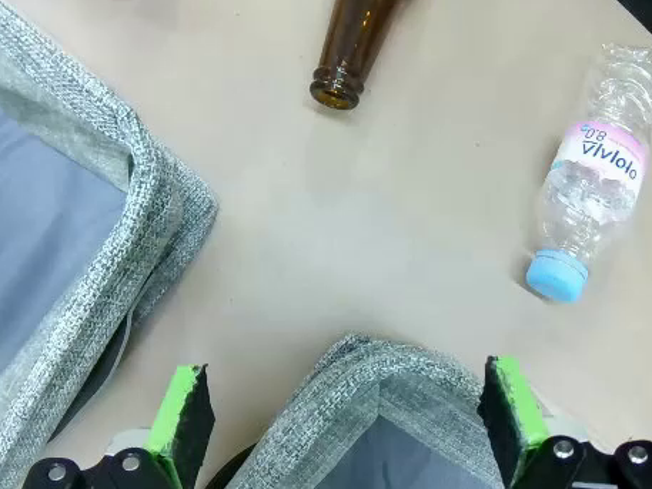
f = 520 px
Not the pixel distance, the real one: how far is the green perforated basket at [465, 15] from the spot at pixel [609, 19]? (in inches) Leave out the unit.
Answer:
not found
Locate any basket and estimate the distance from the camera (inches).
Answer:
[373, 372], 7.1 inches
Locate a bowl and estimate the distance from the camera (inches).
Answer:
no bowl in view
